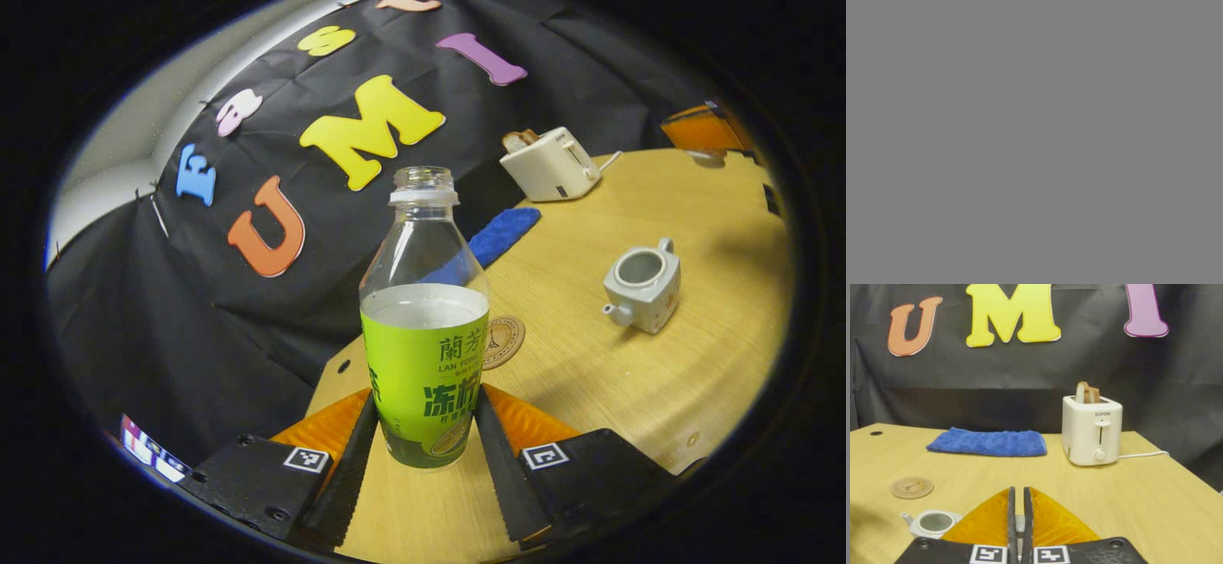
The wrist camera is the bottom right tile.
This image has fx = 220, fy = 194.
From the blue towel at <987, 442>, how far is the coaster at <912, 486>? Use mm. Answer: 296
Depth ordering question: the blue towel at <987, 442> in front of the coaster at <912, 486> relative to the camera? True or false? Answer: false
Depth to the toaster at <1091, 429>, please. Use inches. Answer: 18.4
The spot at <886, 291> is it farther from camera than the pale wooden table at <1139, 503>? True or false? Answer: true
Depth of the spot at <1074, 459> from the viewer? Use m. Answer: 0.504
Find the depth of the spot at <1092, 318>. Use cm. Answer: 58.8
